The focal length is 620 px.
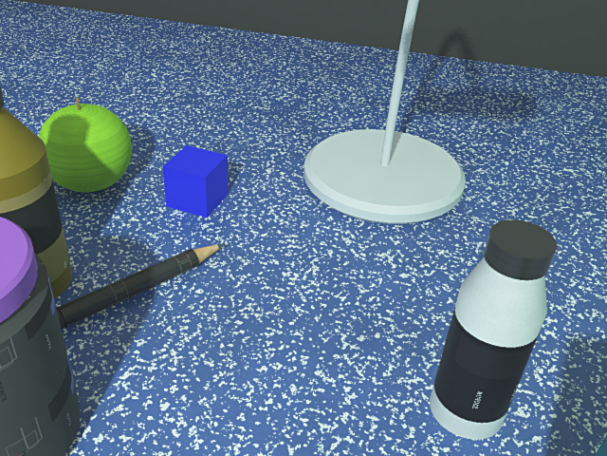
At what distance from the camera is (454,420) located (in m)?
0.352

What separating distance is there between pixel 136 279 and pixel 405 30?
10.65 inches

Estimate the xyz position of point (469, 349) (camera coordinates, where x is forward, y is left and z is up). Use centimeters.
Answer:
(32.2, -8.4, -6.1)

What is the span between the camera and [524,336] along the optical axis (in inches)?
12.17

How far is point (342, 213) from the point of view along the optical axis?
20.74 inches

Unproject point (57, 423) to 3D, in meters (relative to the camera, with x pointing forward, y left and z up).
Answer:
(0.308, 0.124, -0.098)

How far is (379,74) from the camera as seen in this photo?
772 mm

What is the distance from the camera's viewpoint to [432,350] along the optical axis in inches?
16.09

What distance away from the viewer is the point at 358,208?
0.511 metres

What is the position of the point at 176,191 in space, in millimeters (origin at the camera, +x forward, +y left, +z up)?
(507, 104, 30)

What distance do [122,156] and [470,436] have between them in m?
0.338

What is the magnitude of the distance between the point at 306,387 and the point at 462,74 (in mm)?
534

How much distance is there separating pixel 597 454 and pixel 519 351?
91 millimetres

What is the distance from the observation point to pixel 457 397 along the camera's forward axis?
34.3cm

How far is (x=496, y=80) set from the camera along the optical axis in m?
0.775

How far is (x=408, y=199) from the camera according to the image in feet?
1.699
